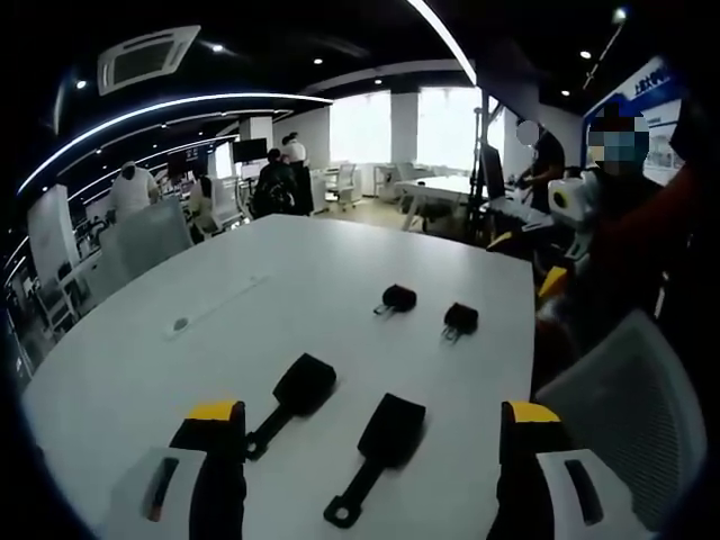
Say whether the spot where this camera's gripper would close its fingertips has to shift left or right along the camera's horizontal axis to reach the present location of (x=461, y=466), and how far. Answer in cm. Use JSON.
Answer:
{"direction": "right", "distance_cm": 8.9}

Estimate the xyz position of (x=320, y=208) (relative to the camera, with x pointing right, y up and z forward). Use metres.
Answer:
(-0.889, 1.361, 3.848)

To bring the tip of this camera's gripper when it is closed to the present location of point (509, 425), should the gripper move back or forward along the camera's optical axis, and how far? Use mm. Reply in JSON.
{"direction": "back", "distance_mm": 40}

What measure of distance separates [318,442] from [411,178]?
258.8 cm

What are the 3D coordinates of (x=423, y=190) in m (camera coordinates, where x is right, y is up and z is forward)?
(0.444, 0.842, 1.901)

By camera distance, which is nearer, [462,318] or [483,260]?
[462,318]

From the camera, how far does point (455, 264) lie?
22.12 inches

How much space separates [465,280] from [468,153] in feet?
12.643

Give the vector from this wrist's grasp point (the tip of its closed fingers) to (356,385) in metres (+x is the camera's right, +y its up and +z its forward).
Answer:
(-0.024, -0.064, 0.168)

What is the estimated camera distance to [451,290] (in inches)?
18.23

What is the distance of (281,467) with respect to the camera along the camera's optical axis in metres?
0.184

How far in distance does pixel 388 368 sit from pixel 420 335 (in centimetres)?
8.1

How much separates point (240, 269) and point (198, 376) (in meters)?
0.363

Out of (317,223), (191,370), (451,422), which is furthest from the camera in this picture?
(317,223)

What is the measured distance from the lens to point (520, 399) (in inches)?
9.46

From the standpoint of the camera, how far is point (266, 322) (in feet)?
1.277

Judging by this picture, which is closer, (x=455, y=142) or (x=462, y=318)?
(x=462, y=318)

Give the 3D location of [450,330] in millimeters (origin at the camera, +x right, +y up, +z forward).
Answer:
(126, -67, 365)

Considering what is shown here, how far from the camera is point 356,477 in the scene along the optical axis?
178mm

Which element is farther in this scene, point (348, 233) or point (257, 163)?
point (257, 163)

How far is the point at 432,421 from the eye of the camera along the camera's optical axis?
0.769 ft

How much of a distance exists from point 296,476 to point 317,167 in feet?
18.333

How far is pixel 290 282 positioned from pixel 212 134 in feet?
23.345

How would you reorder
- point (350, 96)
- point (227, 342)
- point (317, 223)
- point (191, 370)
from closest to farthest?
point (191, 370) → point (227, 342) → point (317, 223) → point (350, 96)

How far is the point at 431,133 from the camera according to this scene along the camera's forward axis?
3453 millimetres

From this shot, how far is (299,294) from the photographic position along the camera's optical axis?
0.463m

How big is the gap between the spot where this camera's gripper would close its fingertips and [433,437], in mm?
158
